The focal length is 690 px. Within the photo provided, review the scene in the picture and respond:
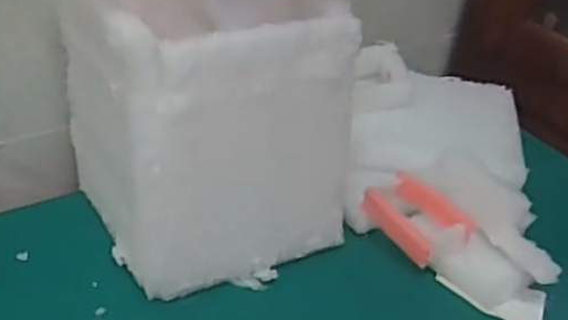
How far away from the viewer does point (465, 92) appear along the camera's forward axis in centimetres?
83.2

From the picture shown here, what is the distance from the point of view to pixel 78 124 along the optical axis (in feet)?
2.209

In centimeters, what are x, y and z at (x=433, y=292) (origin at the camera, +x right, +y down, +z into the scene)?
(13.7, 12.2, 63.6)

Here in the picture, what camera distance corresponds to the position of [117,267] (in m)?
0.615

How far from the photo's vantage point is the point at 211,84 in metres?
0.511

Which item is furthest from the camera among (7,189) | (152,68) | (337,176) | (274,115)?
(7,189)

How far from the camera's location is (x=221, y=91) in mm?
519

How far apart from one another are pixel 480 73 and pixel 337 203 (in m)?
0.397

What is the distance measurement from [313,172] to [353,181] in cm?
9.9

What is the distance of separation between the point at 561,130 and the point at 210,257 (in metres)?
0.522

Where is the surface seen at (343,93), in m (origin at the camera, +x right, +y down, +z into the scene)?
(0.049, -0.055, 0.582)

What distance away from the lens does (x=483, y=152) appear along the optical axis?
745mm

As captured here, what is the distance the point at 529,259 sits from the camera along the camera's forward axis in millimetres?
626

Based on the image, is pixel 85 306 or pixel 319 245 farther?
pixel 319 245

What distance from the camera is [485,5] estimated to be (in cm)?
91.1

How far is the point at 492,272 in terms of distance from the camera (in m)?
0.633

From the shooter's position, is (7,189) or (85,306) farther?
(7,189)

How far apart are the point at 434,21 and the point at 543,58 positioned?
0.162 m

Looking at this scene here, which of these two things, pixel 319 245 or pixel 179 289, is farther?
pixel 319 245

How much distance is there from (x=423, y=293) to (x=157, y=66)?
0.324 metres

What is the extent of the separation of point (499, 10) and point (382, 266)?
0.417m

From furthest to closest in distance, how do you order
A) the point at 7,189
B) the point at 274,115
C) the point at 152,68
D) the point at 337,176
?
the point at 7,189, the point at 337,176, the point at 274,115, the point at 152,68

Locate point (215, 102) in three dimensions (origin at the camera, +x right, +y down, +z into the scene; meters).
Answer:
(-0.052, -0.043, 0.520)
